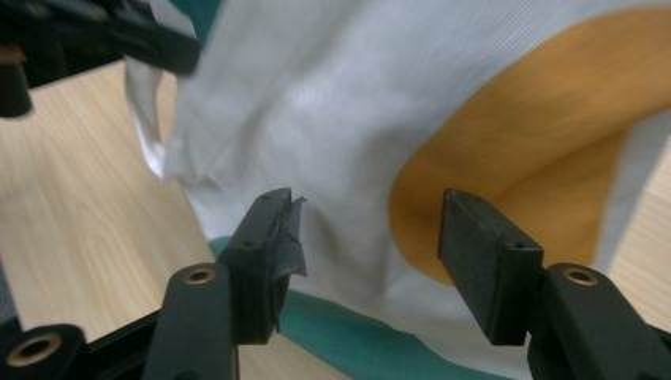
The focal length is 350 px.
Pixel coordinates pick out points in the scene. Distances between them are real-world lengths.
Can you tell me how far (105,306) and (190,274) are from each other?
251mm

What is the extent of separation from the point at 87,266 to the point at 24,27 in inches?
7.35

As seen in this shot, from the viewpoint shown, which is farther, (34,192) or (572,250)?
(34,192)

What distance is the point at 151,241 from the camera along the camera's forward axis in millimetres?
293

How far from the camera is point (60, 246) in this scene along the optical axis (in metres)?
0.289

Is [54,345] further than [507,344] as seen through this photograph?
No

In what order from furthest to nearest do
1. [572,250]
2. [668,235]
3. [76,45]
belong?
1. [668,235]
2. [76,45]
3. [572,250]

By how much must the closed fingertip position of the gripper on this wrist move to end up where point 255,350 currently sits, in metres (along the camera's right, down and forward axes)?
(-0.064, 0.105, 0.125)

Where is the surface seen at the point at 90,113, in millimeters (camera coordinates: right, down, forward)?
(-290, -91, 406)

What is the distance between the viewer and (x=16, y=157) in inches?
14.03

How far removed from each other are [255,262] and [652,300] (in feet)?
1.086

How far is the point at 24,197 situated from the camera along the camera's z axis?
12.72 inches

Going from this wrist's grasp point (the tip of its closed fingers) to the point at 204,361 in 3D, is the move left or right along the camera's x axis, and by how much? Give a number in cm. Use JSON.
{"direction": "left", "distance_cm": 2.6}

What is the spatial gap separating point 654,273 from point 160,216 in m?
0.420

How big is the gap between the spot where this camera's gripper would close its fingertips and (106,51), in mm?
166

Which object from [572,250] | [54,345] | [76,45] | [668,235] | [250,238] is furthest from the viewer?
[668,235]

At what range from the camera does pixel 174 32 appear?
178 mm

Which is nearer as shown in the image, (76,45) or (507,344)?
(507,344)

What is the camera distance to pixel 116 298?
0.260m

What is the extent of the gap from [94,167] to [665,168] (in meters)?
0.587

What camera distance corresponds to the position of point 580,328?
54mm

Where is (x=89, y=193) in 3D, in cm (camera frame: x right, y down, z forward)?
(-23.5, 0.4, 32.7)

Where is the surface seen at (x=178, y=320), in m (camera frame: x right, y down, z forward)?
(-0.024, 0.020, 0.053)

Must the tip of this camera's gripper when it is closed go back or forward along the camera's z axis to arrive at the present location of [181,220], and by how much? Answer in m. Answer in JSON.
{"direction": "forward", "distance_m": 0.195}

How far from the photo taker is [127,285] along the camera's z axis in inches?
10.50

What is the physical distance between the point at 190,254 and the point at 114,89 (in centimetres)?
28.6

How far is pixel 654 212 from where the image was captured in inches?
12.46
